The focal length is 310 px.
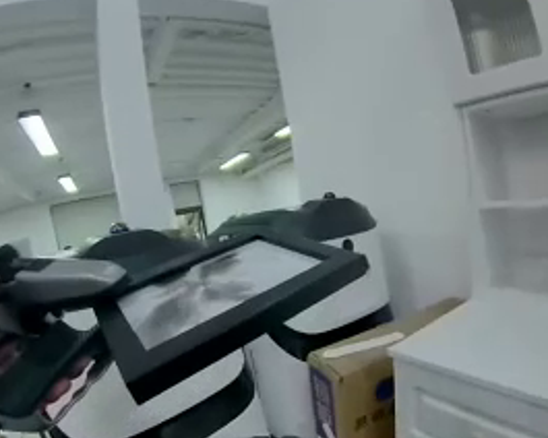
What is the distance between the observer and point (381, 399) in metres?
0.644

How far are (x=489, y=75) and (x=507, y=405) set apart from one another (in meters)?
0.663

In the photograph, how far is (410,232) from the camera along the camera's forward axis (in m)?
1.128

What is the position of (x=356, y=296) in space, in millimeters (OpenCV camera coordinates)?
(258, 235, 930)

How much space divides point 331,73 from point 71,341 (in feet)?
4.841

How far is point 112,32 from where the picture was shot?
1394 mm

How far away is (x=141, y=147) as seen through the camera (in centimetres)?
140.0

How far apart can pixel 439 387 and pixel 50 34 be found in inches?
113.71

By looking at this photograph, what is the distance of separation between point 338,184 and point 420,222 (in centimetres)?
45.9

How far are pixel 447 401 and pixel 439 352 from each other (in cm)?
9.5

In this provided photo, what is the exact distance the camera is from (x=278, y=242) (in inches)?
8.37

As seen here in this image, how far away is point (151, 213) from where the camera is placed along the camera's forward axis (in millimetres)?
1359

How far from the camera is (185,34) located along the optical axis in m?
2.287

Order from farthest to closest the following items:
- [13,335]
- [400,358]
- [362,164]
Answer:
[362,164] → [400,358] → [13,335]

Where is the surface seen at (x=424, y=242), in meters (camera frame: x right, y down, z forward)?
(0.548, 0.071, 1.078)

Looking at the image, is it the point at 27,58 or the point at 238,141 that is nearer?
the point at 27,58

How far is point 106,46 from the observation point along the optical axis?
54.14 inches

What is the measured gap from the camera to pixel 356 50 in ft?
4.074

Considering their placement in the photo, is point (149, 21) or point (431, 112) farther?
point (149, 21)

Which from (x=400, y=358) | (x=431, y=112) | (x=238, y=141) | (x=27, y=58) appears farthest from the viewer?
(x=238, y=141)

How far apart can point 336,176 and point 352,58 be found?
512 millimetres

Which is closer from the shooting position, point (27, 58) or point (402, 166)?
point (402, 166)

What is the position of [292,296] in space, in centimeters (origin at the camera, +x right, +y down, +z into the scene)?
(0.9, 3.7, 14.9)
